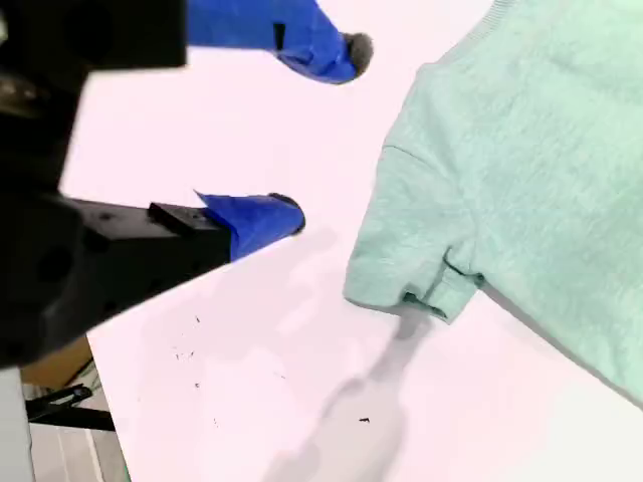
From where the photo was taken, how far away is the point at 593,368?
0.380 feet

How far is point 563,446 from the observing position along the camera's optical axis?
0.116 meters

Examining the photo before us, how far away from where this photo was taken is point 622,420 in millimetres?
111

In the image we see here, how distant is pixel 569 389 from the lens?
4.66 inches

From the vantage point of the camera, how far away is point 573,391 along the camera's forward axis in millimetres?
118

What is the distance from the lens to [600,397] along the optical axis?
0.375ft

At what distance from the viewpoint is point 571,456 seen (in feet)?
0.378

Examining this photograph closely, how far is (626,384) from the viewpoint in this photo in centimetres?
11.0

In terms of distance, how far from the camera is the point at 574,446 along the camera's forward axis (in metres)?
0.115

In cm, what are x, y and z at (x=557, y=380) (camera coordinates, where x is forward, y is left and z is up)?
(12.0, -7.1, -4.1)
